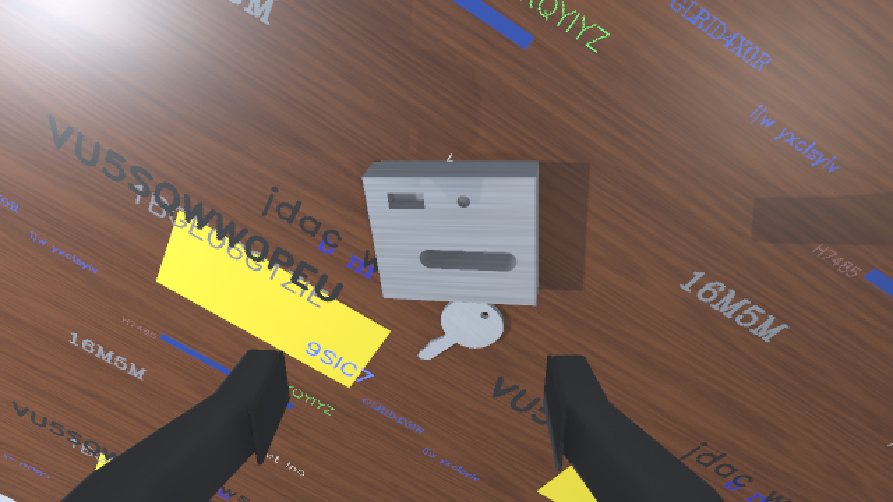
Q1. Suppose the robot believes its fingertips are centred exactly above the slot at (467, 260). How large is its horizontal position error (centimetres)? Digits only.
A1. 1.9

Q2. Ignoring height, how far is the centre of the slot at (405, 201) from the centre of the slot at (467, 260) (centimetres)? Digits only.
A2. 3.4

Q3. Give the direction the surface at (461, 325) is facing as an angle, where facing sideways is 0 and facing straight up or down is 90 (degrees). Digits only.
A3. 90

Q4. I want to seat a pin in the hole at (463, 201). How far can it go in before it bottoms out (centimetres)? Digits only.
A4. 0.3

